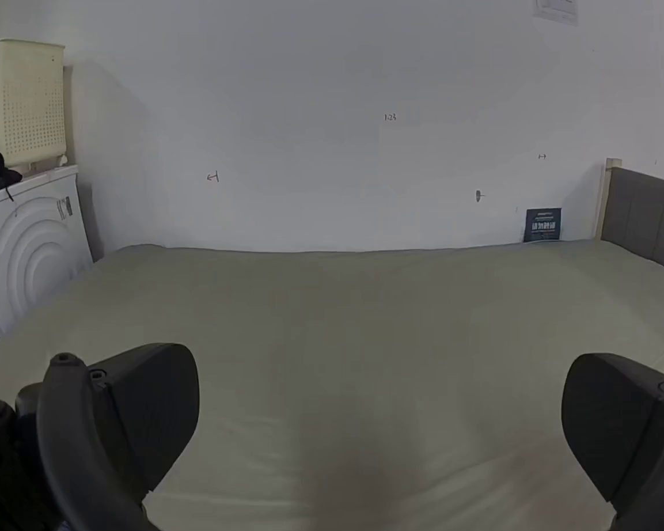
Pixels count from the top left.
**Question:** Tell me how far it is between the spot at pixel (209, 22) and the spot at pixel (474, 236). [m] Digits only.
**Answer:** 1.281

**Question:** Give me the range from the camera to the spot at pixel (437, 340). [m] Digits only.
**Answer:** 0.676

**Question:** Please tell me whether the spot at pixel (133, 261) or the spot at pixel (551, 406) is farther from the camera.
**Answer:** spot at pixel (133, 261)

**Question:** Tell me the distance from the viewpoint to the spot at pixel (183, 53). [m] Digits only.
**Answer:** 0.934

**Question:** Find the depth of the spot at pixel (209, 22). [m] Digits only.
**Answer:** 0.882

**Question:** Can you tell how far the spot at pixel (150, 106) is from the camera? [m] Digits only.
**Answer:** 1.024

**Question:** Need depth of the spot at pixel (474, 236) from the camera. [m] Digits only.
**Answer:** 1.175

